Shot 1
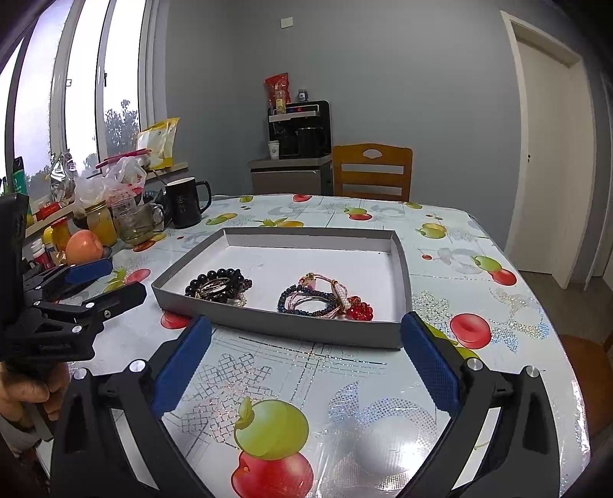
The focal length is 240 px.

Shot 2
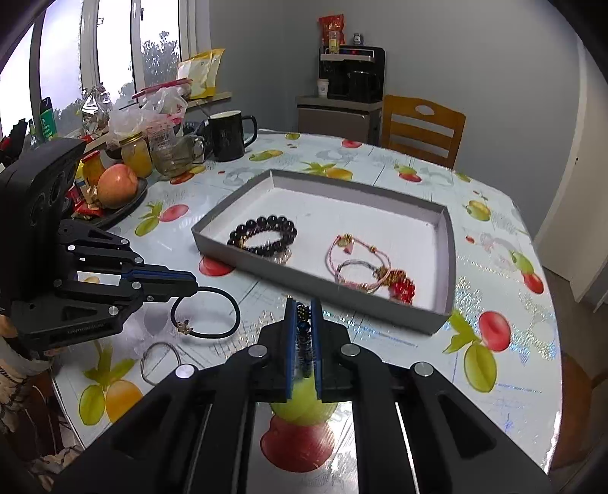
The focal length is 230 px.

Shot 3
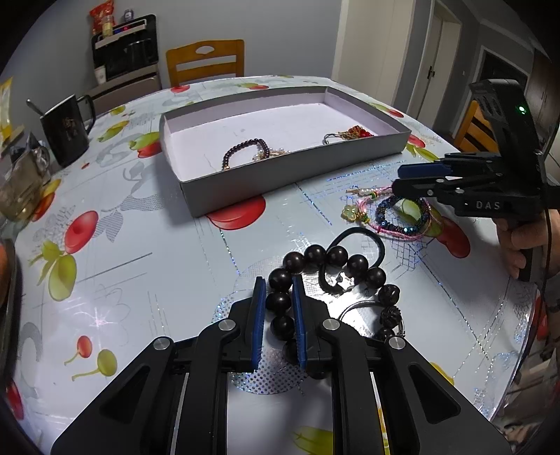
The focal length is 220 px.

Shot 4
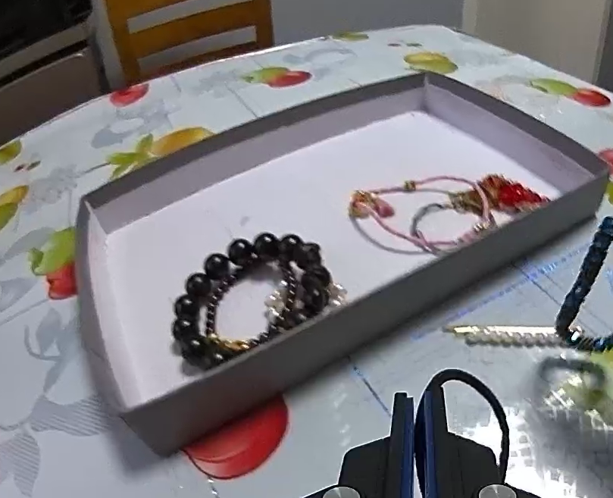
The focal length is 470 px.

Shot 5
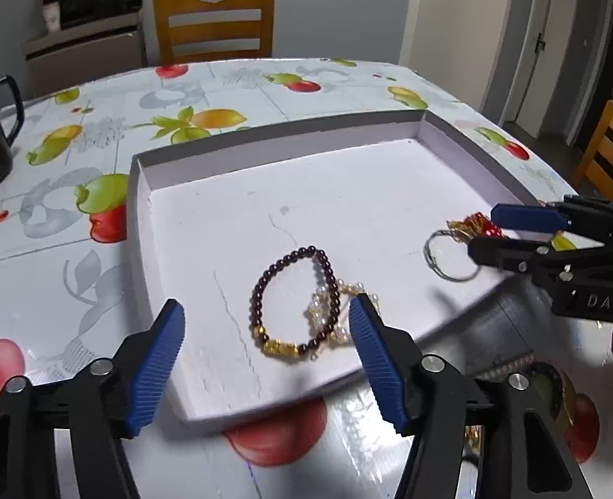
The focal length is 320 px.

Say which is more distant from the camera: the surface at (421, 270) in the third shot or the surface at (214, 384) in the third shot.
The surface at (421, 270) in the third shot is more distant.

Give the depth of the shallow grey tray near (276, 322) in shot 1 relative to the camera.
Close to 8.2 inches.

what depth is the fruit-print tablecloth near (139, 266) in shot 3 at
Estimated at 5.3 inches.

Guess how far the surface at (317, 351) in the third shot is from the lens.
Depth: 2.6 inches.

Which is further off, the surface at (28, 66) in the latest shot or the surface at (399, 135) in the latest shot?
That's the surface at (28, 66) in the latest shot.

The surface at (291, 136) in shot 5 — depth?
Approximately 10.1 inches.

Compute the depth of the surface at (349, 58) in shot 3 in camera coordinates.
52.4 inches from the camera.

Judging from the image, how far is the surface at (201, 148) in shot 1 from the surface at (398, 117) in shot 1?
Somewhere around 47.0 inches.

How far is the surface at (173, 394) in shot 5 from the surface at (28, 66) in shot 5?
I get 42.7 inches.

